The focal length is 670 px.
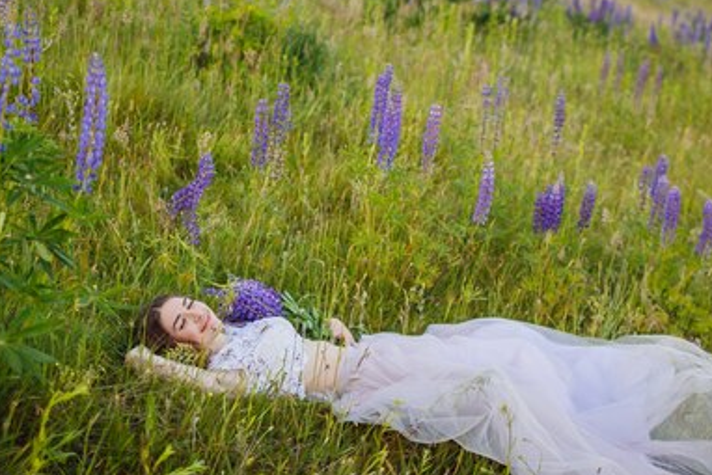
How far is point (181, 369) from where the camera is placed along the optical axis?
7.08ft

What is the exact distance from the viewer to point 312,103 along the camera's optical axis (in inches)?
160

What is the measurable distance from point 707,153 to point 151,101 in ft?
15.2

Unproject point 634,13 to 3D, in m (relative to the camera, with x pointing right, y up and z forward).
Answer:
(4.30, 3.46, 10.20)

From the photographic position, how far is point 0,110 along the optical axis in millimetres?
1969

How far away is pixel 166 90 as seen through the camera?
365cm

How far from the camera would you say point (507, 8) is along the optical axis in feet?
23.2

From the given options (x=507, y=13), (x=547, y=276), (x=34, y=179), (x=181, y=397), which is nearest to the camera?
(x=34, y=179)

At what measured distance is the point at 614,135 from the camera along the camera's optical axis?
5690mm

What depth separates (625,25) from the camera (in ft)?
27.7

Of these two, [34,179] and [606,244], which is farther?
[606,244]

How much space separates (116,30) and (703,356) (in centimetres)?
353

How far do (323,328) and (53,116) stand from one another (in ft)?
5.00

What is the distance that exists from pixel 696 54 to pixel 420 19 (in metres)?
4.15

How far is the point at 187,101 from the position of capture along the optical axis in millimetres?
3659

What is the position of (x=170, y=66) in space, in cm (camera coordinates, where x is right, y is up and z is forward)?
(-113, 105, 404)

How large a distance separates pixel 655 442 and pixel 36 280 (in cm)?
216

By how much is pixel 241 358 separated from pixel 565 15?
7.11m

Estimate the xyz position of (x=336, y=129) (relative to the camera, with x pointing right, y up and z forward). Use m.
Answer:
(-0.12, 0.65, 3.99)

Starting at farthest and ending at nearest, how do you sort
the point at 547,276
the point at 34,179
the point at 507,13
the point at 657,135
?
the point at 507,13, the point at 657,135, the point at 547,276, the point at 34,179

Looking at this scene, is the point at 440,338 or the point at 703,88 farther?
the point at 703,88

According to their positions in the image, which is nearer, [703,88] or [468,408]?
[468,408]

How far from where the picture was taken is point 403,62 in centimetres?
505
